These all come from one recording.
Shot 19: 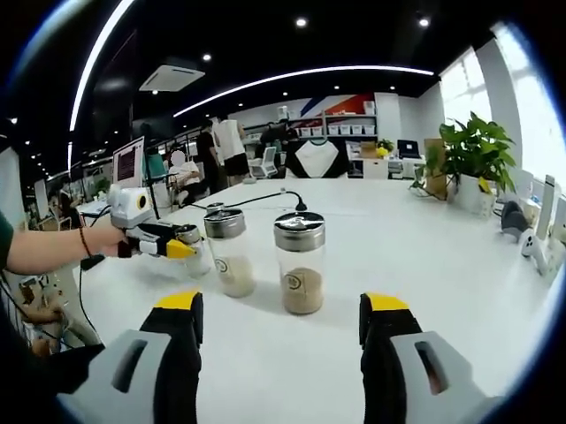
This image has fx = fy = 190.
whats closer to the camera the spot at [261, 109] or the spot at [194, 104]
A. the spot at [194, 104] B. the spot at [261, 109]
A. the spot at [194, 104]
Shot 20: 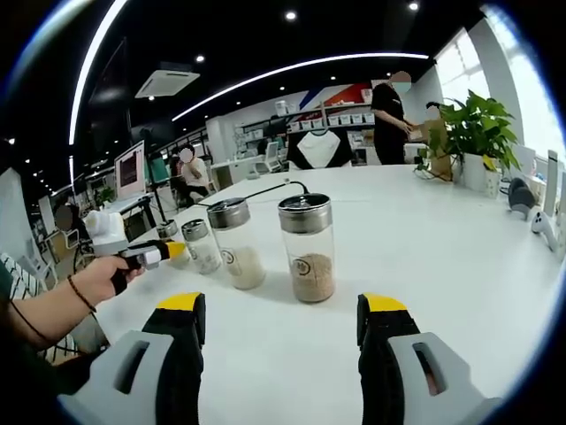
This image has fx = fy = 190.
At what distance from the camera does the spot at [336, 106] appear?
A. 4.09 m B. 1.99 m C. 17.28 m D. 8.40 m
A. 4.09 m
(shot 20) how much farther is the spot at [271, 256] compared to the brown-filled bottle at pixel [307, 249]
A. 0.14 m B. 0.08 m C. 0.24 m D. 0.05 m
A. 0.14 m
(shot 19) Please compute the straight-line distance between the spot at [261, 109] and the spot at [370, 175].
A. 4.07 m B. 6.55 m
A. 4.07 m
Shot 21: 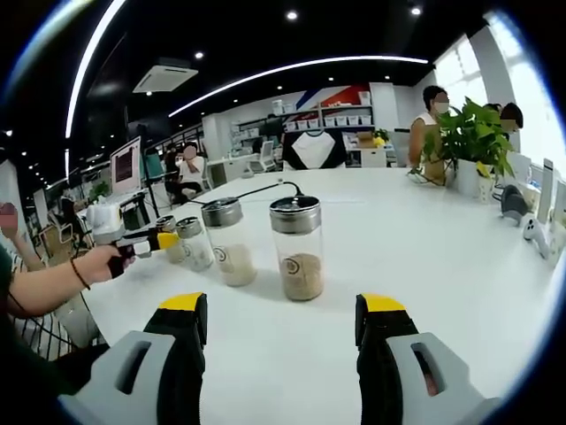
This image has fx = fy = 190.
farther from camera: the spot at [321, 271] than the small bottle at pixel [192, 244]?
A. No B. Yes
A. No
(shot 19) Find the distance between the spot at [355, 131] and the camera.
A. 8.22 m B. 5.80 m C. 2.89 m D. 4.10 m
D. 4.10 m
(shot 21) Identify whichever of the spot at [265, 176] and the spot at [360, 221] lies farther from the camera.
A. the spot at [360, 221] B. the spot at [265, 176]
B. the spot at [265, 176]
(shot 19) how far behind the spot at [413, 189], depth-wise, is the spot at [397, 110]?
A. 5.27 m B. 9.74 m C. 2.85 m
C. 2.85 m
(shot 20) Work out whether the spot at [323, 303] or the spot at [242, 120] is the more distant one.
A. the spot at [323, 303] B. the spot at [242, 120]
B. the spot at [242, 120]
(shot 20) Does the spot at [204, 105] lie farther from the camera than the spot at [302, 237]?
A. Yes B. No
A. Yes
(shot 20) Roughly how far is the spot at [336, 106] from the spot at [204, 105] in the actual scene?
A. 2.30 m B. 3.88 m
B. 3.88 m
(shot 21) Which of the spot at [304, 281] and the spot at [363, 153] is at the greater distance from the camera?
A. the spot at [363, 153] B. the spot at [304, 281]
A. the spot at [363, 153]
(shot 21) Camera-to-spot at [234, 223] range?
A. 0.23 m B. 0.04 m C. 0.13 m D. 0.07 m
A. 0.23 m
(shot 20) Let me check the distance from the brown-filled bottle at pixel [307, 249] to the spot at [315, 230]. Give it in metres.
0.02 m.
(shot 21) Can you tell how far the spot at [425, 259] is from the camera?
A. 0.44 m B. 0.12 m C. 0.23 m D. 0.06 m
C. 0.23 m
